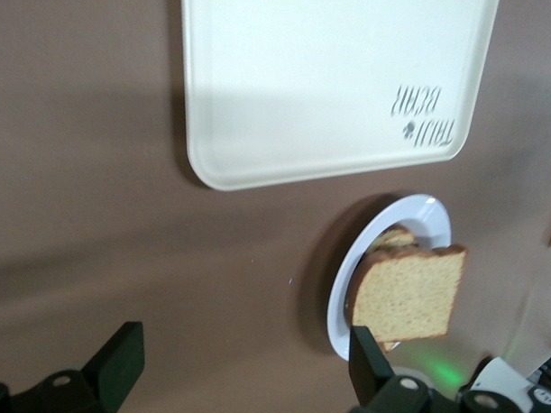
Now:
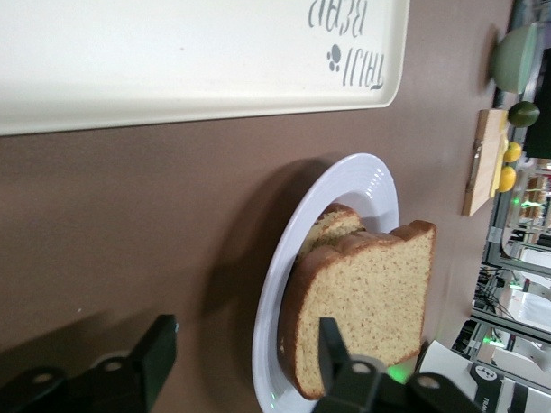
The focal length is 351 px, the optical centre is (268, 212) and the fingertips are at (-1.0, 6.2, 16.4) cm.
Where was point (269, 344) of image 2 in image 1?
[339, 301]
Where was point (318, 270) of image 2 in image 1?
[374, 263]
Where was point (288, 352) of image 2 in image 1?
[349, 307]
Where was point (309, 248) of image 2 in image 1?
[373, 250]
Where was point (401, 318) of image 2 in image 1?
[432, 307]
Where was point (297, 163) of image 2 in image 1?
[374, 197]
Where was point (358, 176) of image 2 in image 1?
[416, 209]
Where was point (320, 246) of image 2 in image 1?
[380, 250]
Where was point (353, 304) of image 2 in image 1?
[395, 289]
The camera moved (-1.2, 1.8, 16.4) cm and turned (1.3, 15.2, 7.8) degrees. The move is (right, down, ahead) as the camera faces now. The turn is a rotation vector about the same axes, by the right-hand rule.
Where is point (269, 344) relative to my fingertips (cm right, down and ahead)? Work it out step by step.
Same point in image 1: (339, 301)
Lens distortion: small
Corrected for the turn = (339, 301) rotated by (-1.3, -15.2, -7.8) degrees = (257, 303)
Shift in y = 303 - 344 = -41 px
Pixels from centre = 303 - 212 = 91 px
Depth = (focal length × move down - pixels from centre × move ahead) / shift = (351 × 1.8 - 91 × 16.4) / (-41) = (631.8 - 1492.4) / (-41) = -860.6 / (-41) = 21.0 cm
Right of the camera = (x - centre x) × depth / focal length = (269 - 268) × 21.0 / 351 = 0.1 cm
Down from the camera = (y - centre y) × depth / focal length = (344 - 212) × 21.0 / 351 = 7.9 cm
From the fingertips = (right, down, depth) - fingertips = (0.1, 7.9, 21.0) - (-1.0, 6.2, 16.4) = (1.1, 1.7, 4.6) cm
Between the fingers? no
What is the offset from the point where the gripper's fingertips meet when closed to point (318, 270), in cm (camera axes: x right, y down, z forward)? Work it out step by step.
Same point in image 1: (374, 263)
Lens distortion: small
Corrected for the turn = (374, 263) rotated by (-1.3, -15.2, -7.8) degrees = (284, 261)
Shift in x = 284 - 318 = -34 px
Pixels from centre = 284 - 268 = 16 px
Depth = (focal length × move right - pixels from centre × move ahead) / shift = (351 × (-1.2) - 16 × 16.4) / (-34) = (-421.2 - 262.4) / (-34) = -683.6 / (-34) = 20.1 cm
Right of the camera = (x - centre x) × depth / focal length = (318 - 268) × 20.1 / 351 = 2.9 cm
Down from the camera = (y - centre y) × depth / focal length = (270 - 212) × 20.1 / 351 = 3.3 cm
From the fingertips = (right, down, depth) - fingertips = (2.9, 3.3, 20.1) - (-1.0, 6.2, 16.4) = (3.9, -2.9, 3.7) cm
Between the fingers? no
